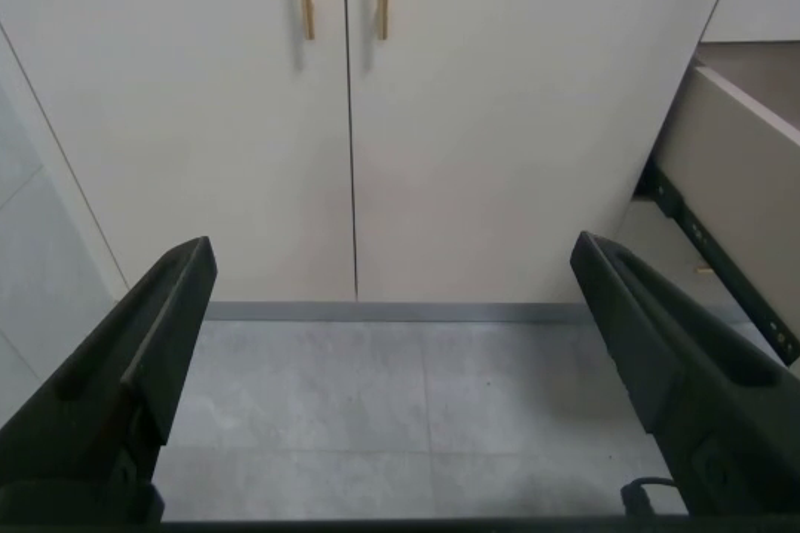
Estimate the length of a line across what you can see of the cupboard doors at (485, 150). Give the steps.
Physical size ≈ 41.3 cm
Opposite edges: (353, 150), (649, 150)
Size in pixels = 649 - 353 = 296 px
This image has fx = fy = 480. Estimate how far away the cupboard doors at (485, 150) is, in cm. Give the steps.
Distance from the camera = focal length * physical size / size in pixels = 480 * 41.3 / 296 = 67.0 cm
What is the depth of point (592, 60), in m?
0.58
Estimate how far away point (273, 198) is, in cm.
73.4
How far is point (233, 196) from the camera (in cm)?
73.2
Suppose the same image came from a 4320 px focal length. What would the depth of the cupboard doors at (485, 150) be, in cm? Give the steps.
Distance from the camera = focal length * physical size / size in pixels = 4320 * 41.3 / 296 = 602.8 cm
